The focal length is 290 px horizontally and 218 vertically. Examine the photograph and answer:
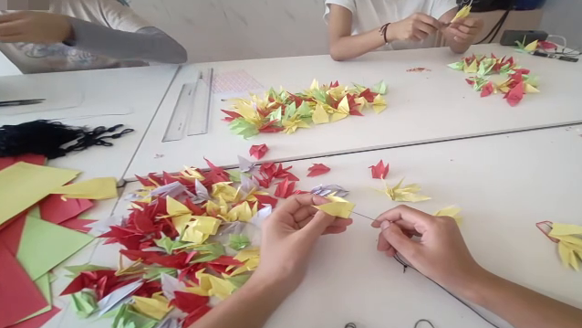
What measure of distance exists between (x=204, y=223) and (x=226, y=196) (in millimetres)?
89

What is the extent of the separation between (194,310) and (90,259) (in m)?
0.169

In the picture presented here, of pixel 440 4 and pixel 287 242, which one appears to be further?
pixel 440 4

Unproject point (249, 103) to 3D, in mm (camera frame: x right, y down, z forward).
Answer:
(-76, -161, 629)

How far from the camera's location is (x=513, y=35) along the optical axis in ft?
2.772

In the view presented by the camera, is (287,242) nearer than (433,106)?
Yes

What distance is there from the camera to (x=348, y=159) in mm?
475

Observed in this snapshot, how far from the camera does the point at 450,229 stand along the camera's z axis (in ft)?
0.852

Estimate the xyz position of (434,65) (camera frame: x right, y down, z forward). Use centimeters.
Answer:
(41.2, -37.7, 77.7)

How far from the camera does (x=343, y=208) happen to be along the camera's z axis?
314 millimetres

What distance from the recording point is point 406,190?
374 millimetres

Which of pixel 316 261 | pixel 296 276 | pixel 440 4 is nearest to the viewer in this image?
pixel 296 276

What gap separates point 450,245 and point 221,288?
0.792ft

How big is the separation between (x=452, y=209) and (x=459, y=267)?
0.390 ft

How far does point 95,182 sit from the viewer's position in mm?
506

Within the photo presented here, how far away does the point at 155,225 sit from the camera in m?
0.397

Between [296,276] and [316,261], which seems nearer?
[296,276]

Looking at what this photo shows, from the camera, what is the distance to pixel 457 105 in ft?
1.877

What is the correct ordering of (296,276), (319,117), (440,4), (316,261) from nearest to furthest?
(296,276) → (316,261) → (319,117) → (440,4)

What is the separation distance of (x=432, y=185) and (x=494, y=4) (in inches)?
72.32

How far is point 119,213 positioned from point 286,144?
0.270 m

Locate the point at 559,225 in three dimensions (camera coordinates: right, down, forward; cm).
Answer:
(34.0, 10.5, 29.8)

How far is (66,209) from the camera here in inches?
18.75
